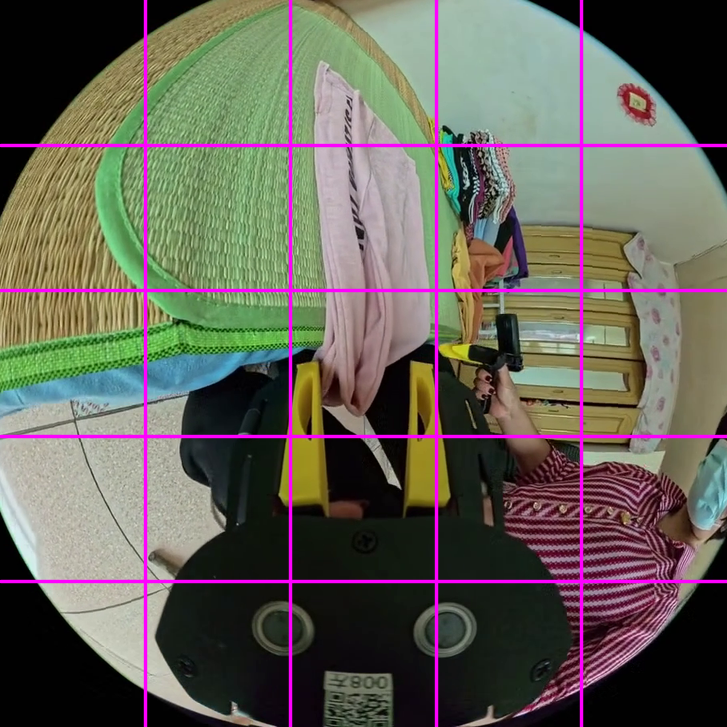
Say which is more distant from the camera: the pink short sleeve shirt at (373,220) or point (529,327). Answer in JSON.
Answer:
{"value": "point (529,327)"}
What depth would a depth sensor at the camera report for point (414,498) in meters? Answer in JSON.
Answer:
{"value_m": 0.060}
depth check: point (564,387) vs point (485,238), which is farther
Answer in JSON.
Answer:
{"value": "point (564,387)"}
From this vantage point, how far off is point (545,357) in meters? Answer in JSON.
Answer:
{"value_m": 1.490}
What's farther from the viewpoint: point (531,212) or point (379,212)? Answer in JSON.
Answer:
{"value": "point (531,212)"}
